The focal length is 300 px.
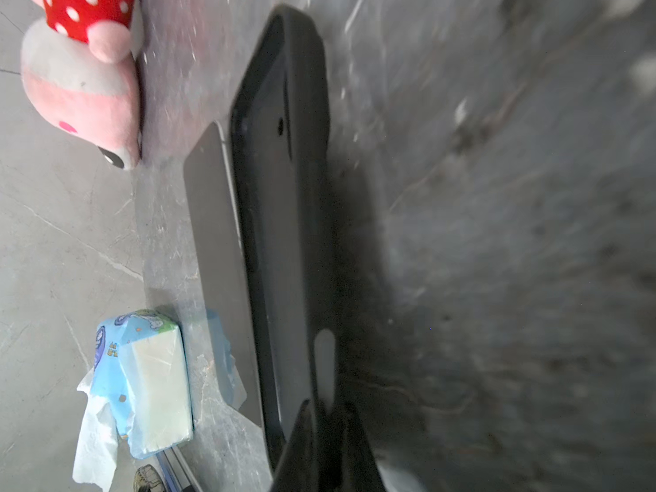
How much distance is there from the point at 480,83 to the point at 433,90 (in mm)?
11

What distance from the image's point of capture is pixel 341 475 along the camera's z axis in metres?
0.067

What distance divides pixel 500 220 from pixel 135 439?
307 mm

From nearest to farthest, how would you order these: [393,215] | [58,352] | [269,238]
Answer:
[393,215], [269,238], [58,352]

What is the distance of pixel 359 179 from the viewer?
0.303ft

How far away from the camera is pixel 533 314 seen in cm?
6.0

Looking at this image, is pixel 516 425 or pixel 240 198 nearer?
pixel 516 425

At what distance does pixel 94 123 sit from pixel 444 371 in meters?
0.343

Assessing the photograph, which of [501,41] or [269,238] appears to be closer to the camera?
[501,41]

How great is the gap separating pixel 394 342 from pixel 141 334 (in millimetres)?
251

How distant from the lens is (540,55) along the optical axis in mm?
55

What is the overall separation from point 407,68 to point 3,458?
58.4 cm

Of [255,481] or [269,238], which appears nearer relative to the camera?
[269,238]

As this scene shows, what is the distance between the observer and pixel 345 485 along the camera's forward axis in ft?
0.206

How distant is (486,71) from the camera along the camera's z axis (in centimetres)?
6.2

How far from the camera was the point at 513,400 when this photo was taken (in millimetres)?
65

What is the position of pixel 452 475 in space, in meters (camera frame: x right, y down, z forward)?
(0.033, 0.056, 0.078)

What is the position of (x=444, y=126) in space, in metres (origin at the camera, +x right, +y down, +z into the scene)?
(0.028, -0.027, 0.070)

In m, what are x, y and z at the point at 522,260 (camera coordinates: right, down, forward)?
(0.040, 0.003, 0.061)

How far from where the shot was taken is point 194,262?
0.733 ft

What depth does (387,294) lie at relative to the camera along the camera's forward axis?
89 mm

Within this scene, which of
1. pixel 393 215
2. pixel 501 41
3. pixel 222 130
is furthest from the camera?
pixel 222 130

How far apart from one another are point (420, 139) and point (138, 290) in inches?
20.20
